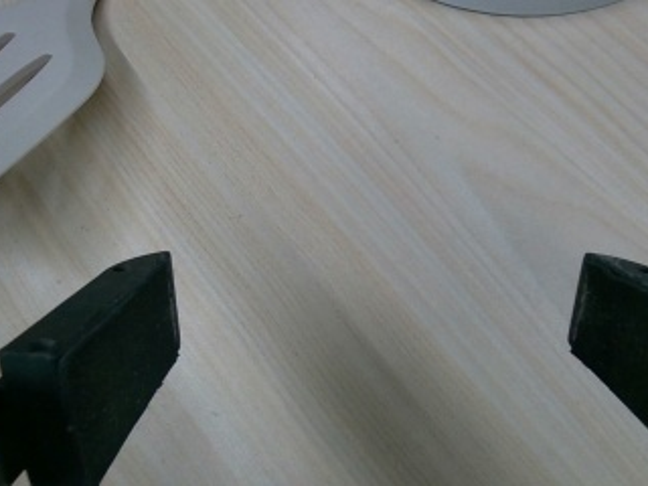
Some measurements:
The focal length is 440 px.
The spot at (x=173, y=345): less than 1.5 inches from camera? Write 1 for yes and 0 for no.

0

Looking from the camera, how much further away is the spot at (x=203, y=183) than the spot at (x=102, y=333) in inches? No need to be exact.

4 inches

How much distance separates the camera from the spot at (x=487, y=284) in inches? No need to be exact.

6 inches

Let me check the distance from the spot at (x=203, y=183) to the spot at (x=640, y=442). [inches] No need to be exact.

7 inches

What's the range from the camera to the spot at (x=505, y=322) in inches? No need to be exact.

6 inches

